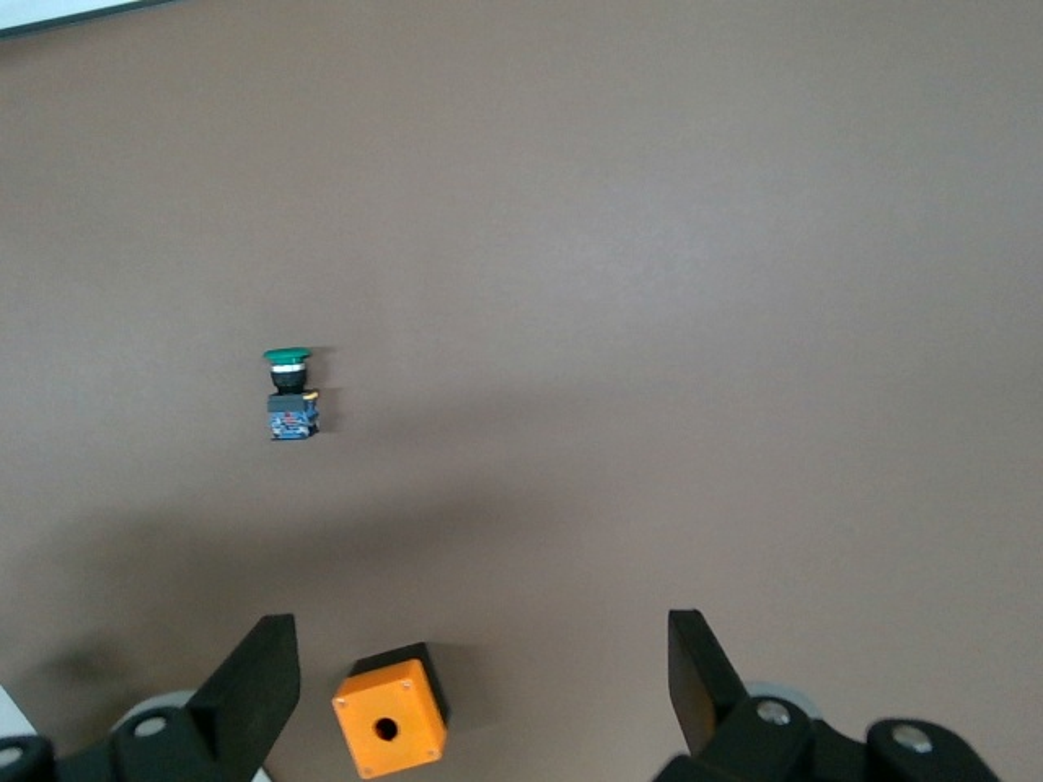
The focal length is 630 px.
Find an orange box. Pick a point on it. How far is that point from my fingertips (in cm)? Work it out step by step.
Where the fingertips would meet: pixel (483, 623), depth ~ 16.4 cm
Orange box: pixel (391, 712), depth ~ 53.1 cm
Ahead = object depth - fingertip depth = 53.1 - 16.4 = 36.7 cm
Right of the fingertips ~ -10.2 cm
Down from the fingertips ~ 21.1 cm
Distance = sqrt(ahead**2 + right**2 + down**2) = sqrt(36.7**2 + (-10.2)**2 + 21.1**2) = 43.5 cm
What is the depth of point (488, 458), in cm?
56.9
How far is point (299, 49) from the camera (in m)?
0.535
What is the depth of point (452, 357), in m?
0.560
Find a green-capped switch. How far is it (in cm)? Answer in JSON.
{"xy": [290, 393], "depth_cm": 54.7}
